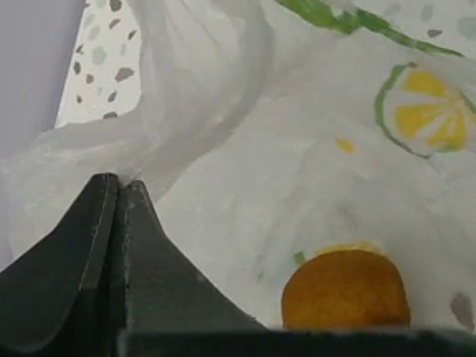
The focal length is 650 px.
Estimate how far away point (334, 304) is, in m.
0.334
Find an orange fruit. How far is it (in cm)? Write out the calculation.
Position in the image: (344, 288)
Edges: (283, 291), (404, 285)
Span in pixels = sqrt((404 - 283)^2 + (291 - 285)^2) = 121 px
Physical span ≈ 6.4 cm
Depth = focal length * physical span / span in pixels = 650 * 6.4 / 121 = 34.4 cm
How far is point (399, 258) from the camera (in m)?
0.355
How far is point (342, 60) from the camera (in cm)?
41.4
